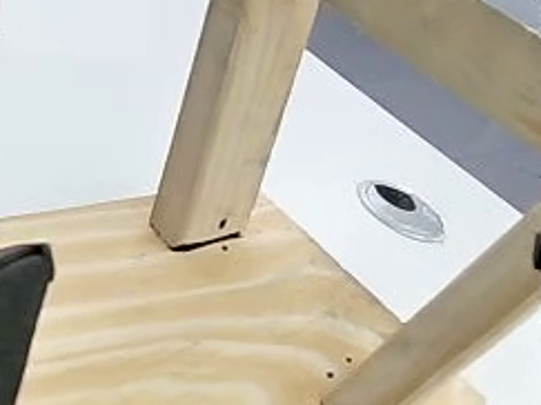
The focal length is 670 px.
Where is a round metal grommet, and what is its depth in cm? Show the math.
Pixel: (401, 210)
Opposite edges: (359, 190), (443, 232)
Apparent size = sqrt((443 - 359)^2 + (232 - 190)^2) = 94 px
Actual size ≈ 5.4 cm
Distance from the camera = focal length * actual size / apparent size = 670 * 5.4 / 94 = 38.5 cm
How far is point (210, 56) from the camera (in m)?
0.202
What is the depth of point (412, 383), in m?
0.175
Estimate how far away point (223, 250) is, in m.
0.233
